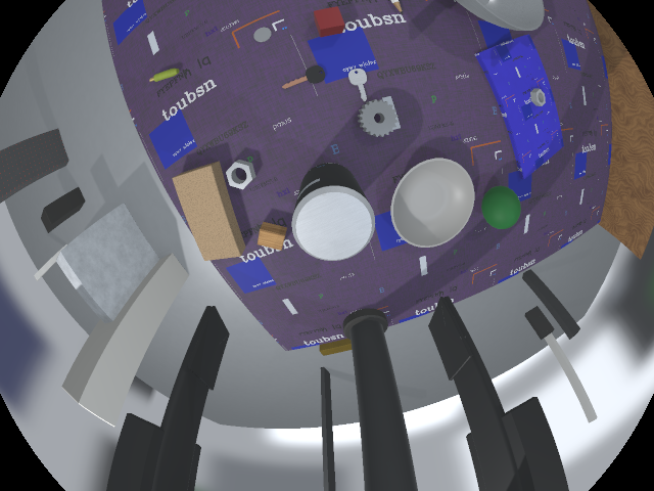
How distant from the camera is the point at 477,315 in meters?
1.596

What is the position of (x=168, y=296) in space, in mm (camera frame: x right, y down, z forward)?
(-895, 285, 1013)

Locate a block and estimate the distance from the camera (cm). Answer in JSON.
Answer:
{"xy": [272, 235], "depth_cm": 29.1}

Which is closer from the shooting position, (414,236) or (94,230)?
(414,236)

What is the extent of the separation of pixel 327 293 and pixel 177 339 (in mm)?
2074

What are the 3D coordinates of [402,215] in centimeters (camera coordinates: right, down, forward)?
(10.4, -4.2, 29.6)

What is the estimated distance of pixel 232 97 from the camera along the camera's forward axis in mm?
214

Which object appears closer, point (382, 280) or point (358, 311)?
point (382, 280)

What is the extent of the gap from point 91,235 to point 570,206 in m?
1.835

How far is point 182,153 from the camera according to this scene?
0.802ft

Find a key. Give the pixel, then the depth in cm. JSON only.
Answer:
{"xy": [309, 77], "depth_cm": 20.5}

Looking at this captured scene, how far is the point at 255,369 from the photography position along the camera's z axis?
189.7cm

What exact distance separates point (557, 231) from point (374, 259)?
484 mm

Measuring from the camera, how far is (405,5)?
5.84 inches

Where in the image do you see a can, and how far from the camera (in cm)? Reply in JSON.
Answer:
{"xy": [332, 214], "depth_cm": 18.5}

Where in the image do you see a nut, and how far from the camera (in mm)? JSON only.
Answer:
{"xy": [235, 179], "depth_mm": 262}

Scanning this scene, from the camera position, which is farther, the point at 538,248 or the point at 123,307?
the point at 123,307

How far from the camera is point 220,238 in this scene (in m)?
0.287

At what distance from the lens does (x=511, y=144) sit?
242 mm

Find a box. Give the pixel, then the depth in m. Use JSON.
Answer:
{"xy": [209, 212], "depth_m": 0.265}

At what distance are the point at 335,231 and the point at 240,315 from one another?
4.869 feet

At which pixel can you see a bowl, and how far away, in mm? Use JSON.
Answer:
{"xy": [432, 203], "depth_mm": 293}

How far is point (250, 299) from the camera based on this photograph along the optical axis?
1.267 feet
